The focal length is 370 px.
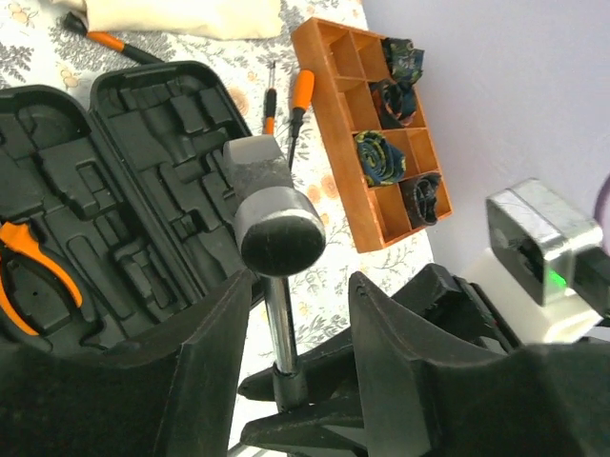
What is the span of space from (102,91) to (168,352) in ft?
1.109

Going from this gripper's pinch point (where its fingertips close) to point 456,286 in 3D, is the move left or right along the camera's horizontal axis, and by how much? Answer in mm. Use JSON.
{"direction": "right", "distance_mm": 78}

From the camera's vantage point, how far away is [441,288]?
0.179 meters

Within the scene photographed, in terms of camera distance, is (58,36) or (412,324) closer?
(412,324)

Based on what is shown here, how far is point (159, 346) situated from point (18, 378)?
4.4 cm

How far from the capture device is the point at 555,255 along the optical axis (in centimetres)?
13.8

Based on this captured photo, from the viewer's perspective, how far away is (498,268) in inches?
7.25

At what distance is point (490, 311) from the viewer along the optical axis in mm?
182

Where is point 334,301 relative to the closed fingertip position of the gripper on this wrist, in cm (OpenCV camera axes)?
(4.1, 7.5, 36.1)

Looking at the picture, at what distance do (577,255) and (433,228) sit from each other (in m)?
0.659

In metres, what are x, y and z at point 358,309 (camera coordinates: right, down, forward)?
(0.017, 0.026, 0.125)

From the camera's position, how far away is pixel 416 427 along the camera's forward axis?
2.54 inches

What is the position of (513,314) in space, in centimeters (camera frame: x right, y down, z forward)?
(9.7, 3.8, 17.4)

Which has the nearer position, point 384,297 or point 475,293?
point 384,297

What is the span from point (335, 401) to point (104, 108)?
321 mm

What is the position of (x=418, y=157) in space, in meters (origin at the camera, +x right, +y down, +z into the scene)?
(0.213, -0.145, 0.706)

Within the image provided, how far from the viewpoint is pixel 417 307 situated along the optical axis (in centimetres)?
18.4

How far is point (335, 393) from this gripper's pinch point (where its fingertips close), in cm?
9.4

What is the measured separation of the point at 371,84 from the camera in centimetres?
59.6

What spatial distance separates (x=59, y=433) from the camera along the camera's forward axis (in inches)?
1.57

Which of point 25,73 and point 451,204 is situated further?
point 451,204

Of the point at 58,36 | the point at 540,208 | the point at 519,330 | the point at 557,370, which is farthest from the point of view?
the point at 58,36

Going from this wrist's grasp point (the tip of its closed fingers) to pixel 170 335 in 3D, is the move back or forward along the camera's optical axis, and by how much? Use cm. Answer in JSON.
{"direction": "back", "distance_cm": 6.6}

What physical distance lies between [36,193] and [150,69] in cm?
16.0

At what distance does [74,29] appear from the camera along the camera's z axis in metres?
0.336

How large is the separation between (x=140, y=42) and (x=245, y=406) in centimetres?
39.6

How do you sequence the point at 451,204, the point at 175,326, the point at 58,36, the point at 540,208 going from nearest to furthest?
the point at 175,326, the point at 540,208, the point at 58,36, the point at 451,204
